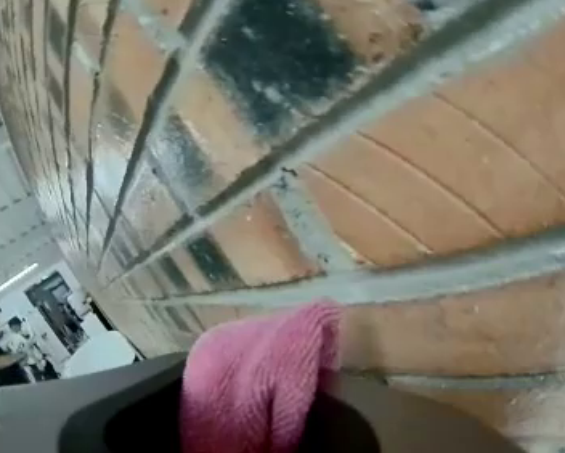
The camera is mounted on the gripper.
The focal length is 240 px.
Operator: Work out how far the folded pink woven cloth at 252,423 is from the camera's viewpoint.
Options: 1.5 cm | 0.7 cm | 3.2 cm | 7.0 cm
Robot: 7.0 cm
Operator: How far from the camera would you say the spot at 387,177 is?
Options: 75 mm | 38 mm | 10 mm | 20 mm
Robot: 75 mm
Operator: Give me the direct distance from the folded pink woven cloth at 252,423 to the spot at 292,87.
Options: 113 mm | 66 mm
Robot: 113 mm
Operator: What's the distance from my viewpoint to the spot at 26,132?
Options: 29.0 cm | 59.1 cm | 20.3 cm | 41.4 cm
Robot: 41.4 cm
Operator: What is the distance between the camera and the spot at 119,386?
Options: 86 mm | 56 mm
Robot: 56 mm
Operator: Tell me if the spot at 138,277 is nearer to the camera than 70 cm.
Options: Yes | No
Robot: Yes
